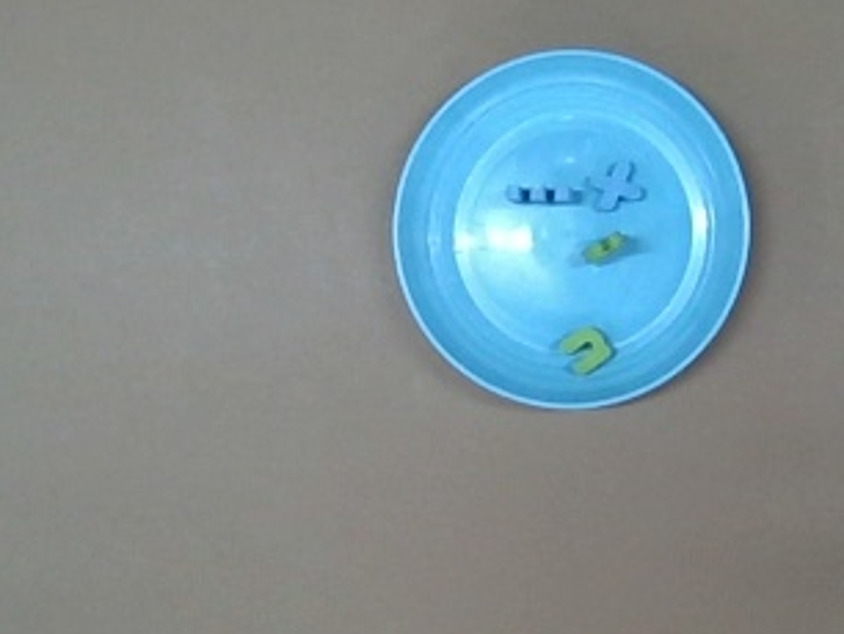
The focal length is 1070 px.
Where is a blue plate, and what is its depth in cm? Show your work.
Position in the image: (575, 199)
Endpoints: (572, 50), (572, 406)
Span in pixels = 406 - 50 = 356 px
Real span ≈ 19.9 cm
Depth = focal length · real span / span in pixels = 1070 · 19.9 / 356 = 59.8 cm
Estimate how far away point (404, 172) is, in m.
0.628
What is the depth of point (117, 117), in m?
0.639
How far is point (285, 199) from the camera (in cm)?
63.6
